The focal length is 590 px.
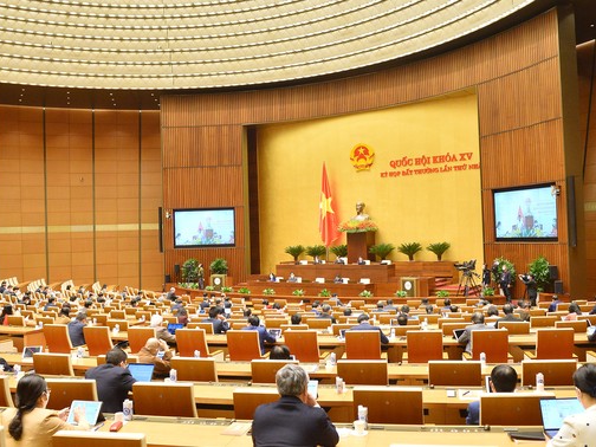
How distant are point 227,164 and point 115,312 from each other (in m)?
13.2

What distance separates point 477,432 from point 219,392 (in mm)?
2161

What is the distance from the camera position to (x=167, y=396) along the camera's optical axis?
4.36 metres

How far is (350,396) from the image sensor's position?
4534 millimetres

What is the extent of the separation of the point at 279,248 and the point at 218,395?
64.8ft

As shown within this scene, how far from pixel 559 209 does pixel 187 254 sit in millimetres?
13903

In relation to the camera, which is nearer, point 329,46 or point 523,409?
point 523,409

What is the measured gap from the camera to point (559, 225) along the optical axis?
15164 mm

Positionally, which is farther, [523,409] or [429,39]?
[429,39]

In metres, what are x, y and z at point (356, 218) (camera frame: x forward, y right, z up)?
(21.57, 2.14, 0.19)

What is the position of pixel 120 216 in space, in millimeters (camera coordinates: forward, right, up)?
(26097, -7815, 286)

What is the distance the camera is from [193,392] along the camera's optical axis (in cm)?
431

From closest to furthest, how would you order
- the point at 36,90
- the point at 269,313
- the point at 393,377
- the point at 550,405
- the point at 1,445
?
1. the point at 1,445
2. the point at 550,405
3. the point at 393,377
4. the point at 269,313
5. the point at 36,90

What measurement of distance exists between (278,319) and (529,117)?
1042 centimetres

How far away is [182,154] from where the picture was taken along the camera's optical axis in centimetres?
2361

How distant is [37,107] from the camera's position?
990 inches

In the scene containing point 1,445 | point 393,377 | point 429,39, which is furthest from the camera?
point 429,39

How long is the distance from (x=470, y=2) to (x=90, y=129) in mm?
16796

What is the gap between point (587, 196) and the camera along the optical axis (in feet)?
59.6

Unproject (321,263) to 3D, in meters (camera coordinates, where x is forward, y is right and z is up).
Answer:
(20.77, 0.81, -1.39)

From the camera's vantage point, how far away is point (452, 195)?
2041cm

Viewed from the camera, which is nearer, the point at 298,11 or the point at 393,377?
the point at 393,377

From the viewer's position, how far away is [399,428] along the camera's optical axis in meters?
3.80
